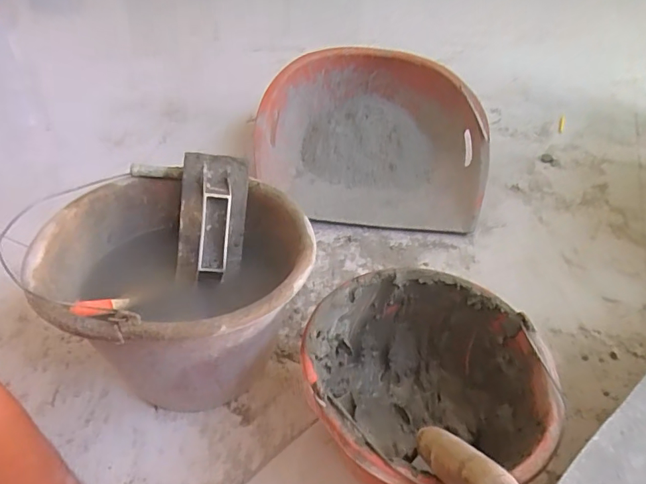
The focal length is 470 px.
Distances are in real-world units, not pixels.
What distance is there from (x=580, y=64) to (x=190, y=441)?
1.506m

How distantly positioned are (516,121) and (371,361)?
0.825 meters

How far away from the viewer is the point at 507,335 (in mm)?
499

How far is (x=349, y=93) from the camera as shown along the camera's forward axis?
1034mm

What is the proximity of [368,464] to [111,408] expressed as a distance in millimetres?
343

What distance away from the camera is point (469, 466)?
0.324 meters

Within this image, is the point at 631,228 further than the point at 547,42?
No

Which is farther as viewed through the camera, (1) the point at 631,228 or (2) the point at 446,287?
(1) the point at 631,228

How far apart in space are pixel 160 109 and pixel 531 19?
1.140m

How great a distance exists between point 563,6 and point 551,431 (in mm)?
1458

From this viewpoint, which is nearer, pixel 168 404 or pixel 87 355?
pixel 168 404

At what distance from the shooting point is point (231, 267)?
0.586m

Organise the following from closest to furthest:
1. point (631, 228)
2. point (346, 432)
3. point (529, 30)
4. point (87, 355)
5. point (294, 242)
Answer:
point (346, 432)
point (294, 242)
point (87, 355)
point (631, 228)
point (529, 30)

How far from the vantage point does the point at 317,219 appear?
821 mm

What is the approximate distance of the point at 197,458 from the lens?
0.526 m

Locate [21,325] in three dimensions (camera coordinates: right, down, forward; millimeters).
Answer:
(-413, 114, 647)

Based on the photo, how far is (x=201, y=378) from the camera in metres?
0.502

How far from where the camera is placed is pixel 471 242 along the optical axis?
2.655 feet

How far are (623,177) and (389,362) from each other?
74.9 cm

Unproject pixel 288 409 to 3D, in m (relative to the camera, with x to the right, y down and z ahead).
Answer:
(-0.041, 0.202, 0.570)

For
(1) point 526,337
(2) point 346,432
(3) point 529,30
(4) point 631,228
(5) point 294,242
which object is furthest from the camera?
(3) point 529,30

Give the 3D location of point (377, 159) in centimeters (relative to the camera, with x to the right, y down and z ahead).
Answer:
(10.8, -16.4, 93.6)

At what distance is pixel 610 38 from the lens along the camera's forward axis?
1.426 metres
